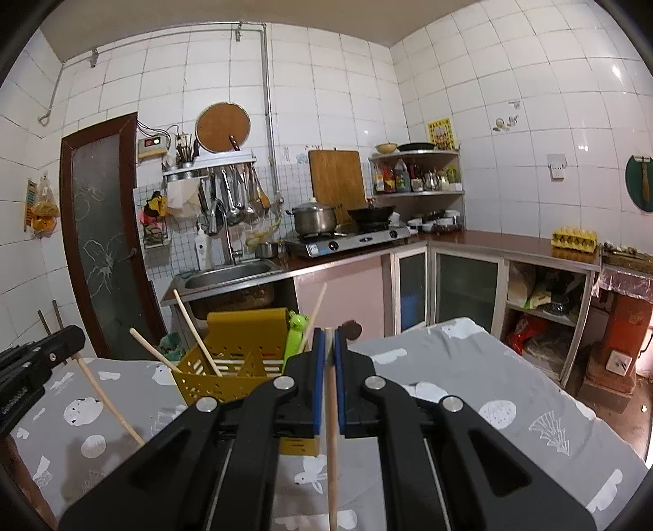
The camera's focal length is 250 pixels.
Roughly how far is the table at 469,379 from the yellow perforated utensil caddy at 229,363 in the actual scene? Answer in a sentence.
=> Between the table at 469,379 and the yellow perforated utensil caddy at 229,363, the distance is 35.1 centimetres.
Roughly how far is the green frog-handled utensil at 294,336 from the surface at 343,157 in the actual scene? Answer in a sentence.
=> Between the green frog-handled utensil at 294,336 and the surface at 343,157, the distance is 175.0 centimetres.
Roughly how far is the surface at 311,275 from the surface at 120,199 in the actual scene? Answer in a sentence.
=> Between the surface at 311,275 and the surface at 120,199, the distance is 129.9 centimetres.
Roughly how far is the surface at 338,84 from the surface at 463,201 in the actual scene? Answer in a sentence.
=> Between the surface at 338,84 and the surface at 463,201, the distance is 139.3 centimetres.
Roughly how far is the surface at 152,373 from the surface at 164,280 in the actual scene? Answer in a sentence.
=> Between the surface at 152,373 and the surface at 164,280, the distance is 117.1 centimetres.
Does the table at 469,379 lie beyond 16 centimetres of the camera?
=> Yes.
